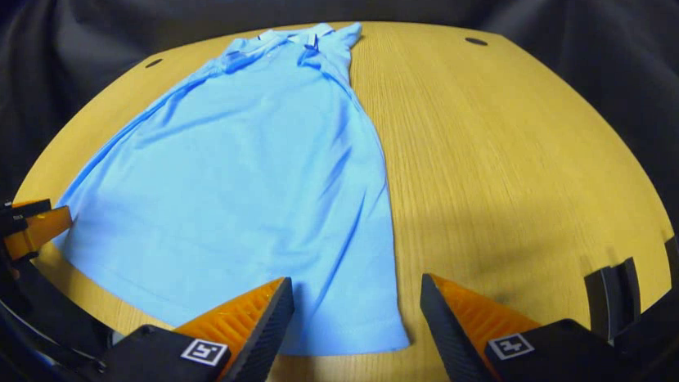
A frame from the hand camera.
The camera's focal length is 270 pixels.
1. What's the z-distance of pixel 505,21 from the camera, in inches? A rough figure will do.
It's roughly 19 in from the lens.
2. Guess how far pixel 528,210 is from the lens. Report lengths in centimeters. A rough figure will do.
The camera is 17 cm from pixel 528,210.
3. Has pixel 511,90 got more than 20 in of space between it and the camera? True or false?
false
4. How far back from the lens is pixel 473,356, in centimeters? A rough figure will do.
Maybe 7 cm.
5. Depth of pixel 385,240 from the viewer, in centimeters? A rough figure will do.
About 17 cm.
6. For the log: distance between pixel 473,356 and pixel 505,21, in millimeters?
That's roughly 881 mm.
